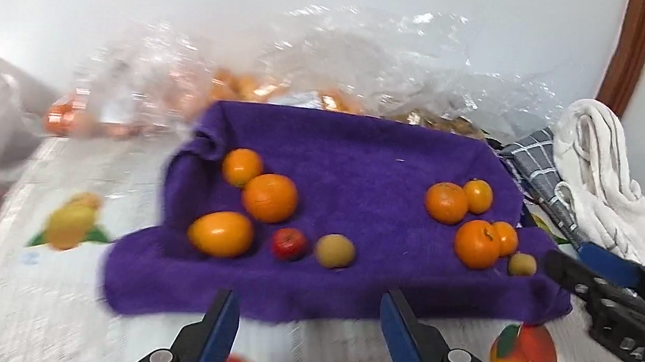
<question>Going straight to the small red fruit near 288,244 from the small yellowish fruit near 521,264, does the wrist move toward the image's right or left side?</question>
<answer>Left</answer>
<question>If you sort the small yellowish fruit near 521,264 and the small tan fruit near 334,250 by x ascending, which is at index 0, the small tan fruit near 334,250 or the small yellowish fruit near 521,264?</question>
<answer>The small tan fruit</answer>
